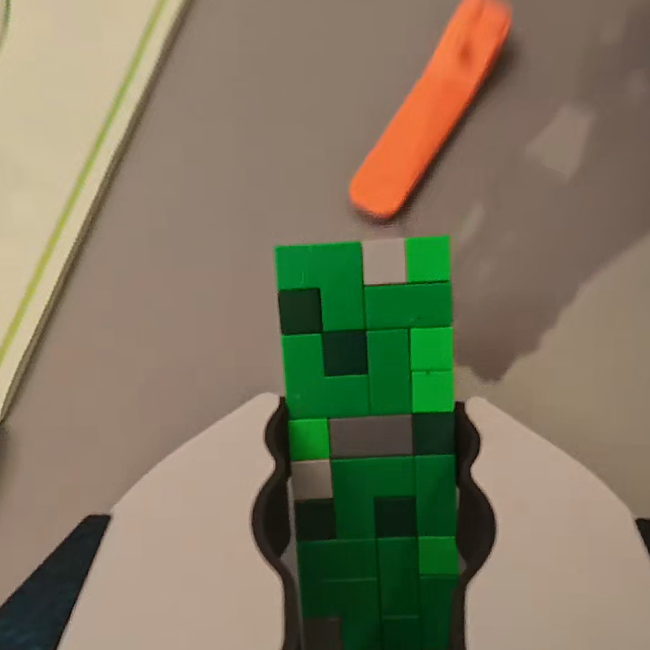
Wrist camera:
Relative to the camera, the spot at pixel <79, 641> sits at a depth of 7.1 cm.
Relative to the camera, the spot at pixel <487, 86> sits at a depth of 20.5 cm.
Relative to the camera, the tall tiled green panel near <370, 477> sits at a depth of 11.8 cm.
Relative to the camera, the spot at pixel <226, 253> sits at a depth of 18.8 cm.
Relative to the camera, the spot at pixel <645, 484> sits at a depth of 15.8 cm.
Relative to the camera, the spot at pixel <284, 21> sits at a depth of 21.6 cm.
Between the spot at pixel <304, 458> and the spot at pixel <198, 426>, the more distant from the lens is the spot at pixel <198, 426>.
